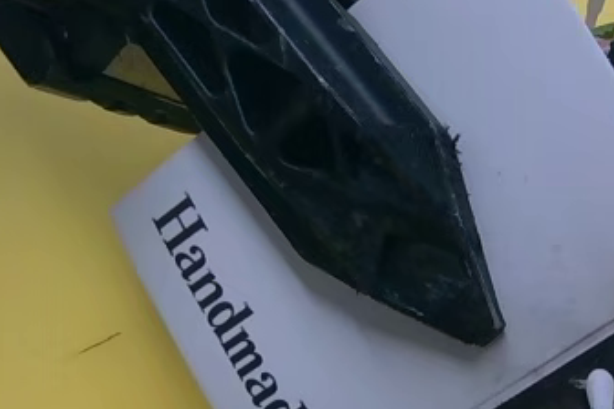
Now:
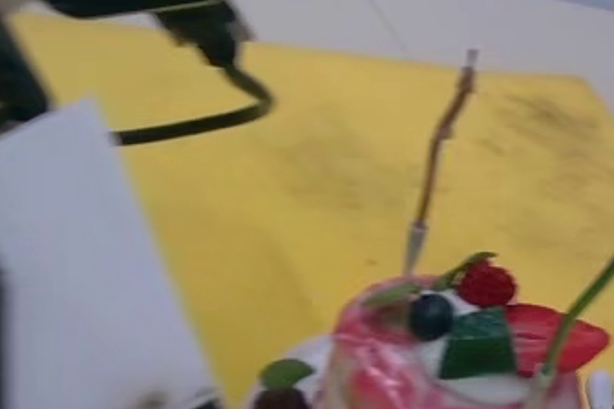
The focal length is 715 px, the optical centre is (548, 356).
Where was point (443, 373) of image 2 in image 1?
out of view
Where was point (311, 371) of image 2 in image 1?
hidden
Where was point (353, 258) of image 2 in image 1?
hidden
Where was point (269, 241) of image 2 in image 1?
hidden
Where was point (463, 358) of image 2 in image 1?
out of view
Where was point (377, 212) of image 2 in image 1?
hidden
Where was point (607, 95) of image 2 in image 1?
out of view
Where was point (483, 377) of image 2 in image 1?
out of view
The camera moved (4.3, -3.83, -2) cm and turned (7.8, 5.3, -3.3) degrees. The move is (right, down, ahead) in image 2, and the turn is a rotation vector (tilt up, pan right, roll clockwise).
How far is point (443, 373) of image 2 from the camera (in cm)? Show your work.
Same point in image 1: out of view, so can't triangulate
Depth ≈ 20.3 cm
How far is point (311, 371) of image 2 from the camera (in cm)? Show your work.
Same point in image 1: hidden, so can't triangulate
Depth ≈ 25.8 cm
